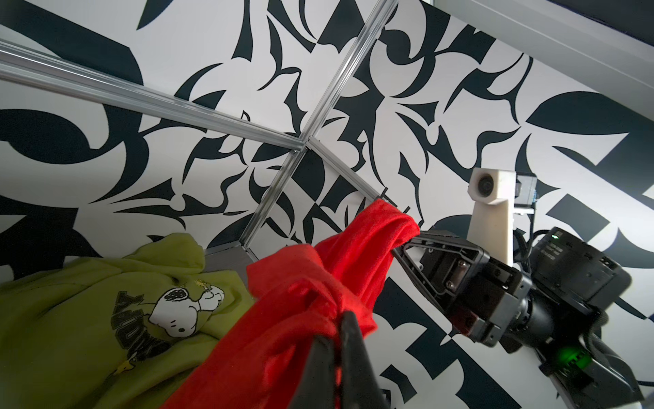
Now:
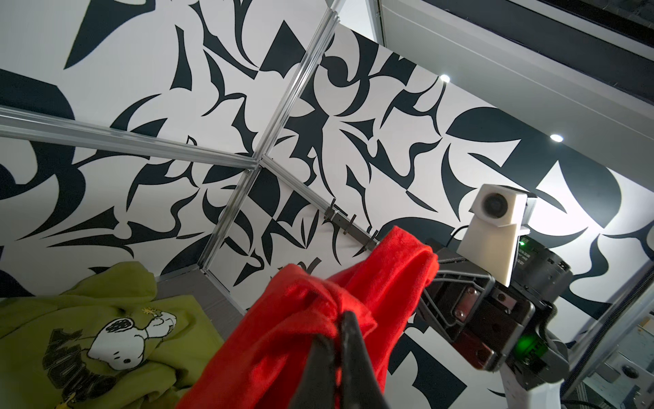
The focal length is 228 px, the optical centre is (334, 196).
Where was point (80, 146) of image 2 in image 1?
[147, 113]
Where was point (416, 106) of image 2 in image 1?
[491, 89]
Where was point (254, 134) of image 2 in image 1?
[304, 113]
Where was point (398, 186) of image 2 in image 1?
[459, 179]
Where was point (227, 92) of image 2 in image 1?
[284, 65]
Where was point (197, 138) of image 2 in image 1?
[251, 114]
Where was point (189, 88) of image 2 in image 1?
[249, 58]
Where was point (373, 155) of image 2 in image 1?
[432, 143]
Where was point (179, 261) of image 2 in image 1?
[223, 237]
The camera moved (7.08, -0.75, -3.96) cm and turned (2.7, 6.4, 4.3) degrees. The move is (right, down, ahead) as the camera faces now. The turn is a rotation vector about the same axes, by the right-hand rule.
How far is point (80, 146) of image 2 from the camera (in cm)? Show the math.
In image 1: (147, 113)
Lens distortion: small
Without the rotation = (147, 113) rotated by (-2.7, -6.4, -4.3) degrees = (97, 133)
Shift in x = 97 - 80 = 17 px
Pixels from centre = 97 - 334 = -237 px
Depth = (focal length * move right - pixels from centre * move ahead) / shift = (228 * 7.08 - (-237) * (-3.96)) / 17 = (1614.24 - 938.52) / 17 = 675.72 / 17 = 39.7 cm
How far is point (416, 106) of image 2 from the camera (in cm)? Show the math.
In image 1: (491, 89)
Lens distortion: small, but non-square pixels can throw off triangulation
Depth: about 67.7 cm
